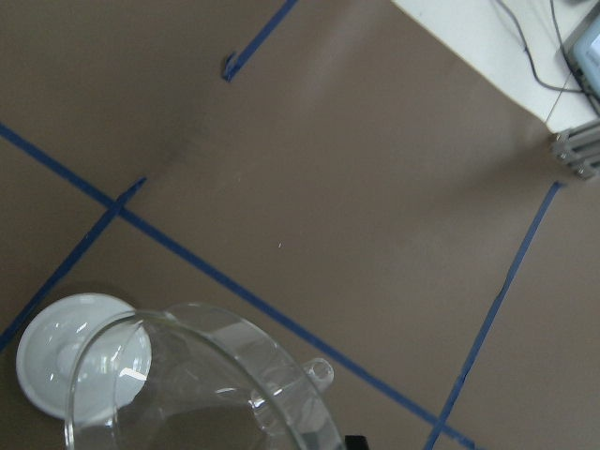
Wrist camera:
Depth estimate for the surface at 224,71, please. A rough figure will do.
Answer: Close to 18in.
Depth reading at the surface at 284,150? A rough figure will do.
Answer: I'd estimate 18in.
How far would I have to move to get from the surface at 224,71 to the surface at 284,150 in a straight line? A rough figure will do.
Answer: That's roughly 4in.
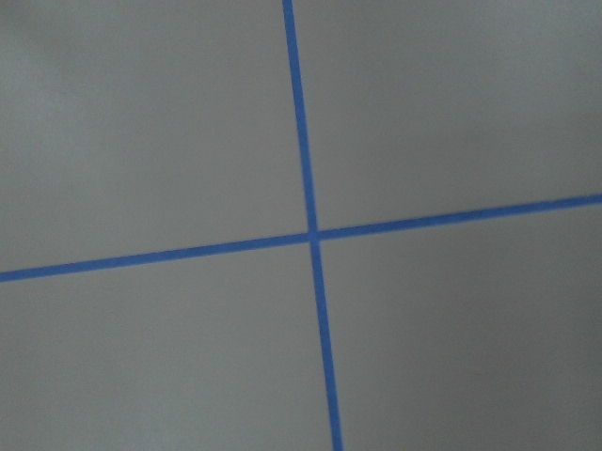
Depth estimate for the surface at 293,287, please. A rough figure will do.
Answer: Close to 17in.
Depth reading at the surface at 310,325? A rough figure will do.
Answer: I'd estimate 17in.
How far would I have to move to get from the surface at 514,245 to the surface at 310,325 in a straight line? A rough figure will do.
Answer: That's roughly 8in.
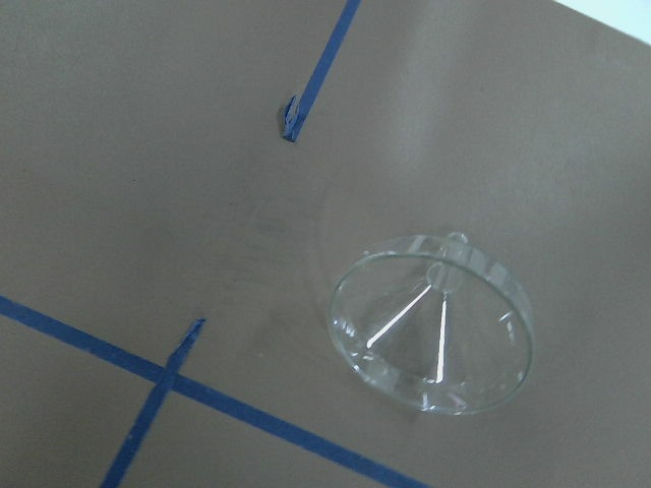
Depth estimate for the surface at 476,313, please. A rough figure will do.
Answer: Close to 13in.
Depth reading at the surface at 76,376? A rough figure will do.
Answer: I'd estimate 11in.
How far would I have to move to get from the surface at 12,365 to the surface at 345,244 in a straight line? A rough figure will do.
Answer: That's roughly 9in.
